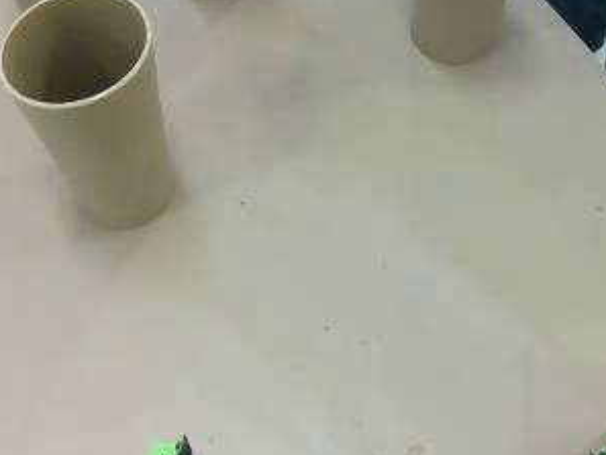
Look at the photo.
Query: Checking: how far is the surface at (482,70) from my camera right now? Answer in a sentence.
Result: The z-distance from the camera to the surface at (482,70) is 58.1 cm.
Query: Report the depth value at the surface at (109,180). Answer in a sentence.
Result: Along the camera's viewing axis, the surface at (109,180) is 44.4 cm out.
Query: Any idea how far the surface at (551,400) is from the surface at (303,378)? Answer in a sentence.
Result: The 3D distance between the surface at (551,400) and the surface at (303,378) comes to 16.6 cm.
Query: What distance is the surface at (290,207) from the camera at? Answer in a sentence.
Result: Relative to the camera, the surface at (290,207) sits at a depth of 52.1 cm.
